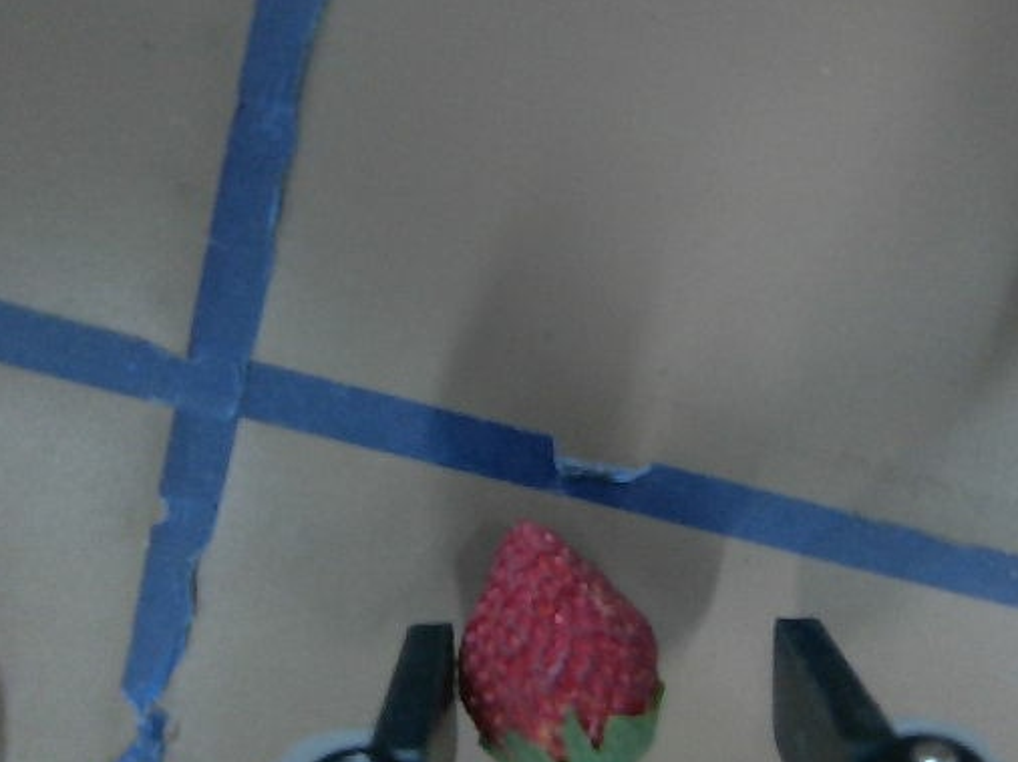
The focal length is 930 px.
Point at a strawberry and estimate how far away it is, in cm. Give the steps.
Location: (560, 680)
Opposite edges: (482, 599), (638, 755)
Size in pixels = sqrt((638 - 482)^2 + (755 - 599)^2) = 221 px
Physical size ≈ 3.2 cm
Distance = focal length * physical size / size in pixels = 930 * 3.2 / 221 = 13.5 cm
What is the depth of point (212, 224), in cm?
13.7
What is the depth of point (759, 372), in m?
0.15
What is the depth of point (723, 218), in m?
0.14
